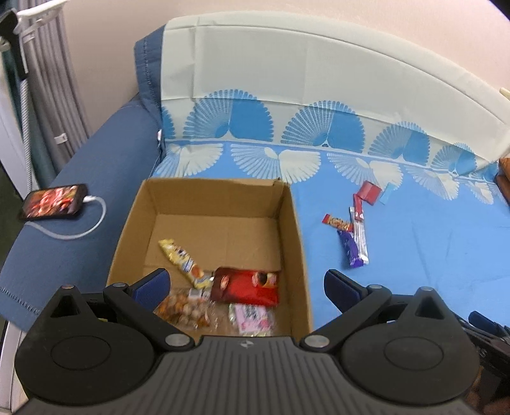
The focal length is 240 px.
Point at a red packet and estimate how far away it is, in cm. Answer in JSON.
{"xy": [232, 286], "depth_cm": 38.5}
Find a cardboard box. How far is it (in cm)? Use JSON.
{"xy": [236, 223], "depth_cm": 49.7}
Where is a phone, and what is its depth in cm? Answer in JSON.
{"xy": [54, 202], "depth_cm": 32.3}
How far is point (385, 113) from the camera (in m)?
0.609
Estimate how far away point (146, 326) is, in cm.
6.5
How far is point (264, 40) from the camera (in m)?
0.512
